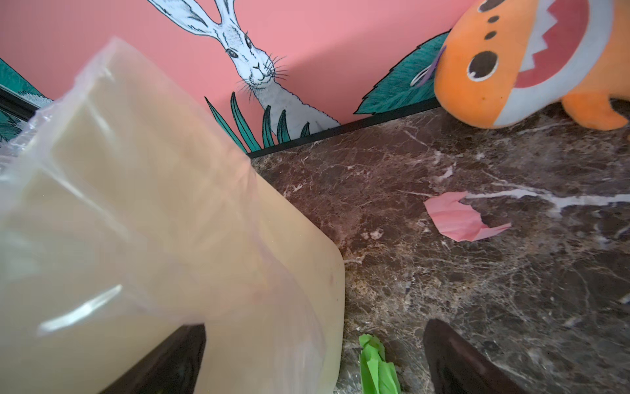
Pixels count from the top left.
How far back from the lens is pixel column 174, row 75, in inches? 14.9 in.
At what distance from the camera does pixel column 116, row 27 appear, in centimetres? 32.3 cm.
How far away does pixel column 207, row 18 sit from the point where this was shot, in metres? 0.296 m.
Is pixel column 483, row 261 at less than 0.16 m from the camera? Nope.
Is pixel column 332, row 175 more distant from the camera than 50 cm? Nope.
